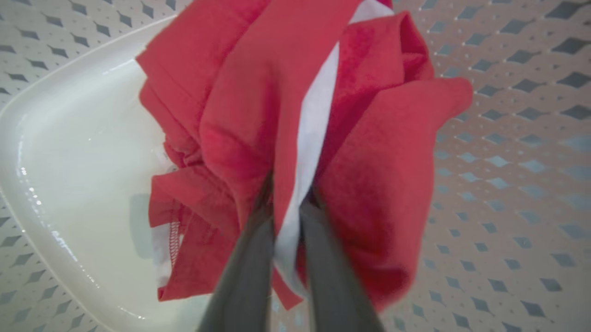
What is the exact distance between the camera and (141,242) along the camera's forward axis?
0.146m

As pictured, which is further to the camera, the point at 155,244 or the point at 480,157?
the point at 155,244

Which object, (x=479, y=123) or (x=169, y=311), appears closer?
(x=479, y=123)

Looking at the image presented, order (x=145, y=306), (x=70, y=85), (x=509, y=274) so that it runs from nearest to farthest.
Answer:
(x=509, y=274)
(x=70, y=85)
(x=145, y=306)

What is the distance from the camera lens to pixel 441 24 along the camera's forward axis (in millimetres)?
106

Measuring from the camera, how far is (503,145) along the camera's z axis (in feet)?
0.353

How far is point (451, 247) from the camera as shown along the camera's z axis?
0.418ft

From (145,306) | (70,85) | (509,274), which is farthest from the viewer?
(145,306)

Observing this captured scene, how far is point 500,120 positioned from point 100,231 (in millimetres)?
239

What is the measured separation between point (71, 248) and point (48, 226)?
0.064 feet

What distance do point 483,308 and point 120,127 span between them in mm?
221

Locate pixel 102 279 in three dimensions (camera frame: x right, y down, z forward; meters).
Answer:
(-0.125, 0.078, 0.139)

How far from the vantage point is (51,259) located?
0.126m

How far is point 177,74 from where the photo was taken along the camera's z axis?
103 millimetres

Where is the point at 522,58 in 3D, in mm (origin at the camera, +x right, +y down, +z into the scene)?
(92, -41, 87)

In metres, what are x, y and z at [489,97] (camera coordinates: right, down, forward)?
(0.093, -0.030, 0.105)

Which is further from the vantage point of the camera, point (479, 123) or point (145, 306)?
point (145, 306)

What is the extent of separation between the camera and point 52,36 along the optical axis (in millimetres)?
95

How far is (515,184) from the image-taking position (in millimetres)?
107

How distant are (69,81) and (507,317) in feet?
0.814

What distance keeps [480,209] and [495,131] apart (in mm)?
44

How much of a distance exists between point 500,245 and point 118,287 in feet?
0.739

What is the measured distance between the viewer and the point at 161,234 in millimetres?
138
